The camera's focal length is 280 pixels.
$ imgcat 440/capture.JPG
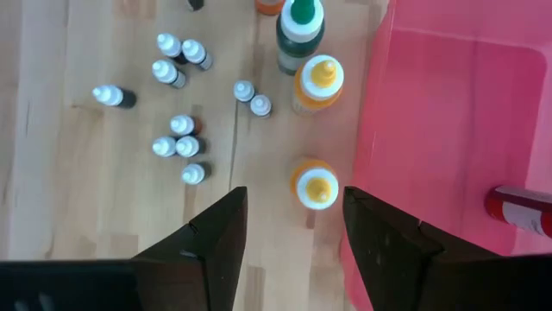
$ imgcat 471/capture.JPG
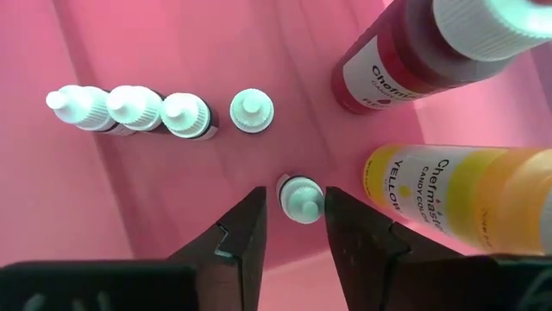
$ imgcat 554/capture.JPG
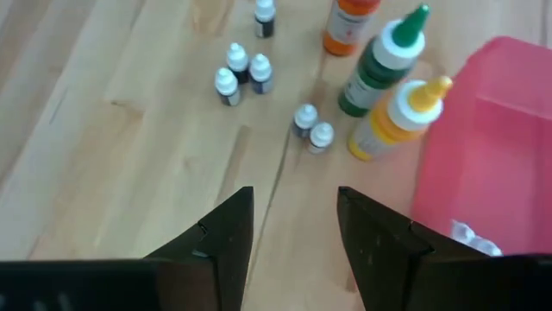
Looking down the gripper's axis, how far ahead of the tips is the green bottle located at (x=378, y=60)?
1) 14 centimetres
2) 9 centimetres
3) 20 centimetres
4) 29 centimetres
2) 9 centimetres
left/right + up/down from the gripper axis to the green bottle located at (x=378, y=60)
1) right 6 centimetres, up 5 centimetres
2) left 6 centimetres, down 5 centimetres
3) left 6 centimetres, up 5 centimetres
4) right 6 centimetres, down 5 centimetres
1) right 6 centimetres, up 5 centimetres
